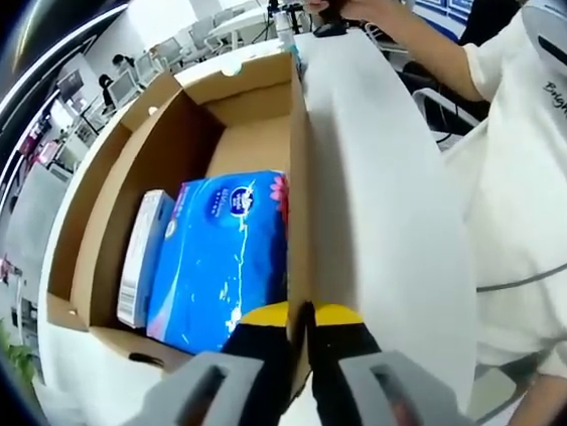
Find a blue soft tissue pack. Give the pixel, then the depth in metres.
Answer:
(222,258), 0.125 metres

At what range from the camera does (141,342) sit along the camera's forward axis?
0.344ft

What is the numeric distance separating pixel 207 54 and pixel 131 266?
3.53 metres

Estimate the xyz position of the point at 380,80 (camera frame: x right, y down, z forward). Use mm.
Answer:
(159, -223, 278)

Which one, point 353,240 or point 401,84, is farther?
point 401,84

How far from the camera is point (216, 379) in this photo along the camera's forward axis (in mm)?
50

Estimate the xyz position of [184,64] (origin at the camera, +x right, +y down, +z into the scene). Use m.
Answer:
(-1.744, -2.522, 2.707)

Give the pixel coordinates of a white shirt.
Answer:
[533,186]

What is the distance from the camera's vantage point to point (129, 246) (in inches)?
5.78

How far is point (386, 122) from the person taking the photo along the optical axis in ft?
0.75

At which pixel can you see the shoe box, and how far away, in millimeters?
(175, 132), 222 millimeters

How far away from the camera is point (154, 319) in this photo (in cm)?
11.8

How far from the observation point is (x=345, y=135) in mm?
232

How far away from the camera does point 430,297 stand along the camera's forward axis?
13.0cm

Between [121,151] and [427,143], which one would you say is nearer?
[427,143]

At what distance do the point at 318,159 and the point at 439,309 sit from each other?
0.19 m

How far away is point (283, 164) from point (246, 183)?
91mm

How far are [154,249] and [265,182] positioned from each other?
0.11 metres

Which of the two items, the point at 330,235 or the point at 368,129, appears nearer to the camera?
the point at 330,235

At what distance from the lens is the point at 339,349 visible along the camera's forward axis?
64mm

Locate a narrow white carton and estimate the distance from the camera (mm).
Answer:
(146, 258), 141 mm
